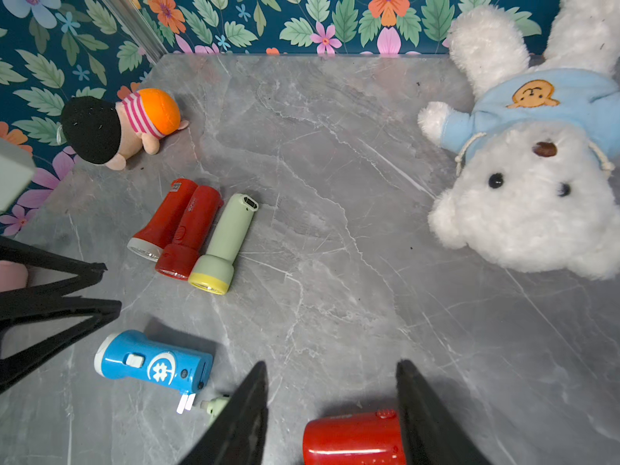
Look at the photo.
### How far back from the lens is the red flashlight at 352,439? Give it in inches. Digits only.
8.3

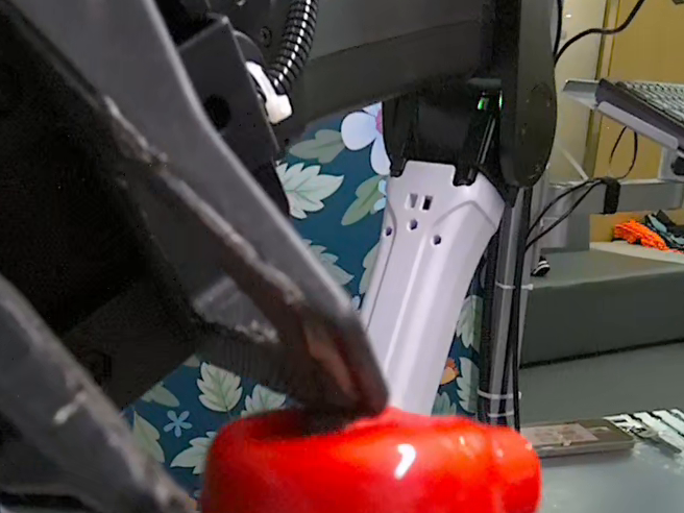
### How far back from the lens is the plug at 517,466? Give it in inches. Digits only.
3.0

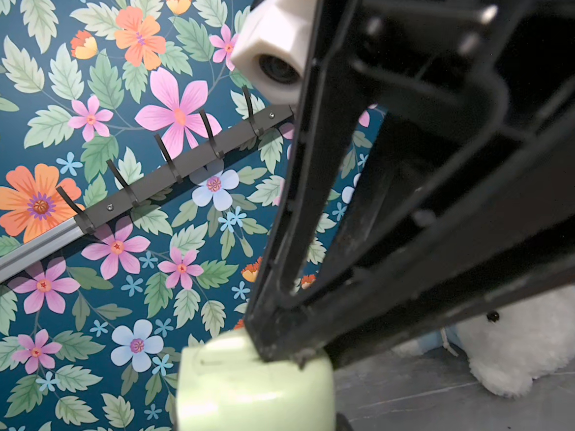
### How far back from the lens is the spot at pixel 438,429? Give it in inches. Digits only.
15.0

